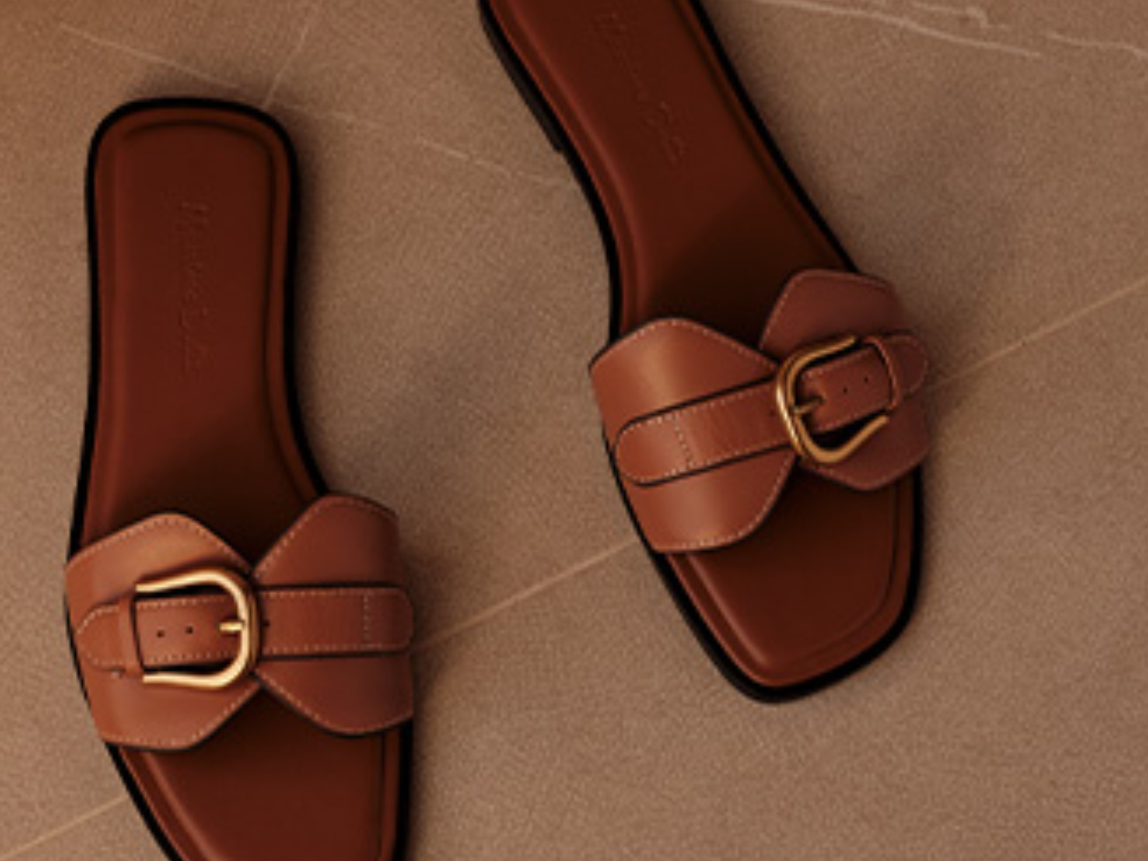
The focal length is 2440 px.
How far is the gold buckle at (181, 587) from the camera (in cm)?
102.6
